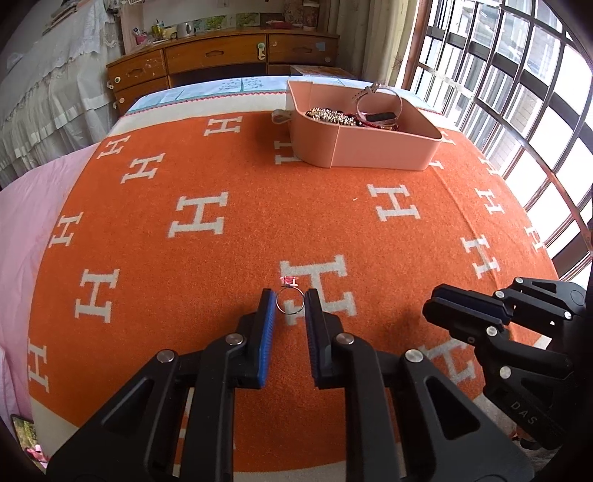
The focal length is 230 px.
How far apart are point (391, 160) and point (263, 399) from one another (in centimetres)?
24.0

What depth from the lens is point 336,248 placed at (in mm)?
165

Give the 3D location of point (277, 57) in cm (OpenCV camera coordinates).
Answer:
(-6.5, -84.9, 86.3)

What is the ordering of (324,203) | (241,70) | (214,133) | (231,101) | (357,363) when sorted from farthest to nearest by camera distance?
(241,70) > (231,101) > (214,133) > (324,203) > (357,363)

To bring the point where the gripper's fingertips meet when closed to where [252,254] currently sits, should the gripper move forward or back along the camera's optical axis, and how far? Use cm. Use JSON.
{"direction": "forward", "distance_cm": 2.8}

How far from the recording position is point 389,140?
19.6cm

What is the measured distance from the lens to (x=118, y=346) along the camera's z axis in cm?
10.9

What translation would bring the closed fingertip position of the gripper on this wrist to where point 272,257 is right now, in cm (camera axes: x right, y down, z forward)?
(-1.2, -1.8, 2.7)

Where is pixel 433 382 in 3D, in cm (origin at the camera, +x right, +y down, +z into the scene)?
(4.7, 4.9, 5.2)

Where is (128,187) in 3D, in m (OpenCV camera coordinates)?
(-0.172, -0.048, 0.193)

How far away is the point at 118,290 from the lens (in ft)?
0.43

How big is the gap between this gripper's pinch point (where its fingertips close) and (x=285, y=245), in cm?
4.3

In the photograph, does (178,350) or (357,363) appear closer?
(357,363)

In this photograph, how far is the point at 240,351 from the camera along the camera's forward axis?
0.07m

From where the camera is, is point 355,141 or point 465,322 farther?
point 355,141

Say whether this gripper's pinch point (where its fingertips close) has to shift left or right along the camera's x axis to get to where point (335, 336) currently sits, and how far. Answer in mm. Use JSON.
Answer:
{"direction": "right", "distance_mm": 18}

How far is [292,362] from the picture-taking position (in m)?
0.12

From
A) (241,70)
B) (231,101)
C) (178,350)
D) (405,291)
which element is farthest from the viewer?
(241,70)

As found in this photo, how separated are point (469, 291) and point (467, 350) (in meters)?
0.06

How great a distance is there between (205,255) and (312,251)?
78mm

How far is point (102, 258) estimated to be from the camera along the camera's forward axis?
0.479 ft

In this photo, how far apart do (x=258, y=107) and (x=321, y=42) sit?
0.93 metres

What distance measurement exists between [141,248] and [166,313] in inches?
2.40

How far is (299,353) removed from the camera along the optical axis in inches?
4.78

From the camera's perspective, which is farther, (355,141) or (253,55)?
(253,55)

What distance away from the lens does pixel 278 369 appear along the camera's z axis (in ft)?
0.38

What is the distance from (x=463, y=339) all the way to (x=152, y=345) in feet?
0.62
